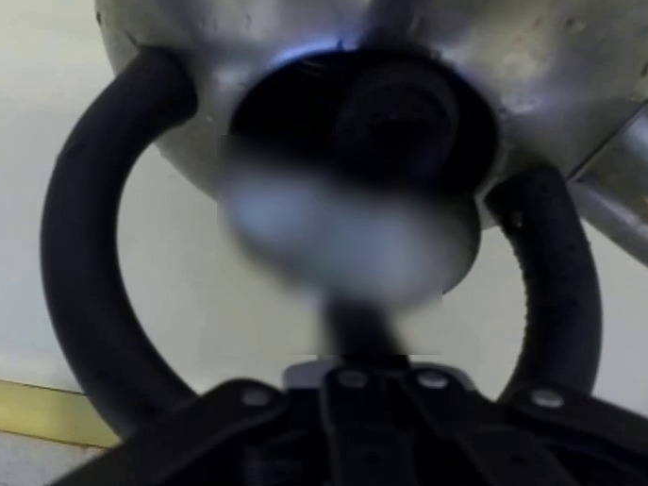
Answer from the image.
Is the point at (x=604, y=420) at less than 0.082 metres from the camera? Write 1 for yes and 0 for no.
0

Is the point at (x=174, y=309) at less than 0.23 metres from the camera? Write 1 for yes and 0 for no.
0

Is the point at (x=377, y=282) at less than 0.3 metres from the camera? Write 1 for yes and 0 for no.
1

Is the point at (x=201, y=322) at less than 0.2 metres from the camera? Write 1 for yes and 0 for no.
0

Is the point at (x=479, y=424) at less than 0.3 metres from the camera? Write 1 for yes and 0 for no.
1

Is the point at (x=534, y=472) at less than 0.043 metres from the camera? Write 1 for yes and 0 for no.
0

